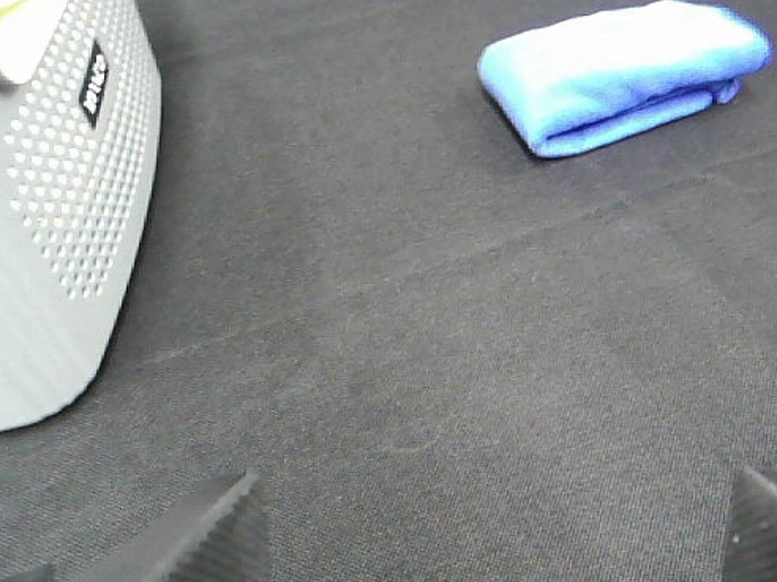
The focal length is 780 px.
Would cropping away the right half of this picture keep the folded towel at <626, 70> in view? Format: JSON
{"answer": "no"}
Should the camera pan left to bring the folded towel at <626, 70> to the centre of the shot? Format: JSON
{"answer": "no"}
